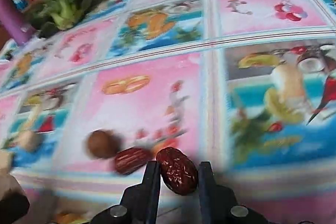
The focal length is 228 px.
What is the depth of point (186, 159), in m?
0.125
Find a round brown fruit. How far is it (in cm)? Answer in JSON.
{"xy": [104, 142], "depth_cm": 16.3}
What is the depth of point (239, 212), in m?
0.076
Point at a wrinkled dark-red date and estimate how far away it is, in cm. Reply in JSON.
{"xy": [178, 171], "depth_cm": 11.9}
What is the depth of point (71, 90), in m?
0.254
